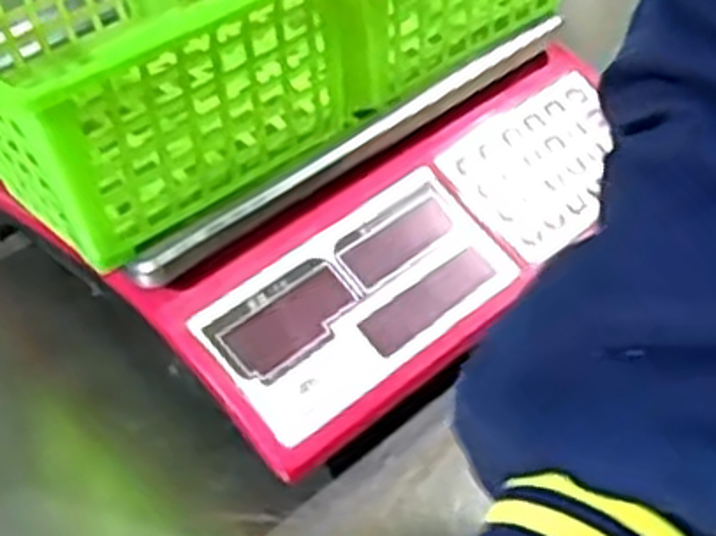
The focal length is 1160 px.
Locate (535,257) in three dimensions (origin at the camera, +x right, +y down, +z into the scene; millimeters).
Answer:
(94, -6, 605)

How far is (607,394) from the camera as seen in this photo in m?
0.312

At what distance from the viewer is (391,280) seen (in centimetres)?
57.7

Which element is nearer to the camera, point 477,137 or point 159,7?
point 477,137

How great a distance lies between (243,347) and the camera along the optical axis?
1.772ft

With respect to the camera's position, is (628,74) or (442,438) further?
(442,438)

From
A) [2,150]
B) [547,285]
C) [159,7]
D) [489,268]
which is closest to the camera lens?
[547,285]

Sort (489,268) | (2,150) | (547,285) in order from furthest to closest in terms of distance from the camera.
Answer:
(489,268) > (2,150) > (547,285)

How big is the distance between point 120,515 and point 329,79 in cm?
22.9

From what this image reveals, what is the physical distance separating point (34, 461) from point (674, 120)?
36.4 cm

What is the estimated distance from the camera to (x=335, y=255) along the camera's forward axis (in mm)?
574

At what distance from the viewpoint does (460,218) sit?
601 millimetres

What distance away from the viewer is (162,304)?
0.541 metres

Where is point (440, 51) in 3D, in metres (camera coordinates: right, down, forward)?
(0.044, -0.113, 0.602)

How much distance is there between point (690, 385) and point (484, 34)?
34.8 centimetres

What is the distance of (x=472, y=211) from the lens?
23.83 inches

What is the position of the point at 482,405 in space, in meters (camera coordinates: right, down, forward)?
(0.037, 0.040, 0.336)

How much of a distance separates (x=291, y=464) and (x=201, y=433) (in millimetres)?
76

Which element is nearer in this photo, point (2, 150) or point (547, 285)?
point (547, 285)

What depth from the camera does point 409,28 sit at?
57.9 cm

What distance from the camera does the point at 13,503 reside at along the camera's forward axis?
1.838 feet

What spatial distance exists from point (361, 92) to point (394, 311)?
0.111 meters
